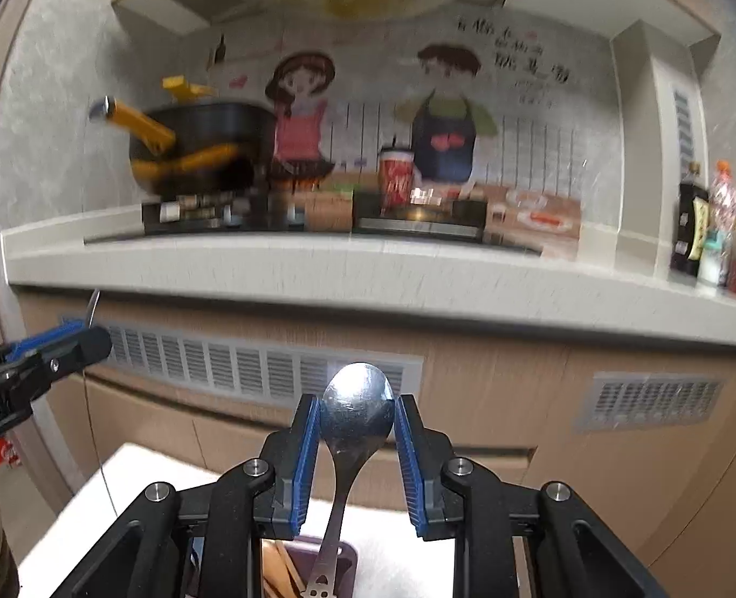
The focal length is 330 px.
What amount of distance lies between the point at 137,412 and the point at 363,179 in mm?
720

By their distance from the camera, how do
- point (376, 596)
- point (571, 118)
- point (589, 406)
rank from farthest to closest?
point (571, 118) > point (589, 406) > point (376, 596)

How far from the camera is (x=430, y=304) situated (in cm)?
27.4

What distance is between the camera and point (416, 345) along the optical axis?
31.2cm

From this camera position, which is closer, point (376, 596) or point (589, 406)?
point (376, 596)

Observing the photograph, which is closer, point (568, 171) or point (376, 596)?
point (376, 596)

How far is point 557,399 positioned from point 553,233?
2.010 ft

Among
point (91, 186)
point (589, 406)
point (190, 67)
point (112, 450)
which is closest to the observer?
point (589, 406)

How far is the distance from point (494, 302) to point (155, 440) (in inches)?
20.53

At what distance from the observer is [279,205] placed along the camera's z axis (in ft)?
2.76

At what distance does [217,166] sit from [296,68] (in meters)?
0.48

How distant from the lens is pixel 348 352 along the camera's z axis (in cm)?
32.4

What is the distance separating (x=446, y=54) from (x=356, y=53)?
0.24m

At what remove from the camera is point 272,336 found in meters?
0.33

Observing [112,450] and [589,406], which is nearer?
[589,406]

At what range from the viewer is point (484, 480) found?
0.217 feet

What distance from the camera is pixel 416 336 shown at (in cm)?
31.0

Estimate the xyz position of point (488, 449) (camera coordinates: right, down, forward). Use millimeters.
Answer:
(143, 175, 343)

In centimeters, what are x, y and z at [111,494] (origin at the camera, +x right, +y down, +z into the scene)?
(-36.5, 27.4, 30.4)

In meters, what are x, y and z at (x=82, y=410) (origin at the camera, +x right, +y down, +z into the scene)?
(-0.562, 0.211, 0.445)

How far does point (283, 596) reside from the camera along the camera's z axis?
19.8 cm

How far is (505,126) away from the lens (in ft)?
2.37

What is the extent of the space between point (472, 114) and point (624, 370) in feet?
2.31
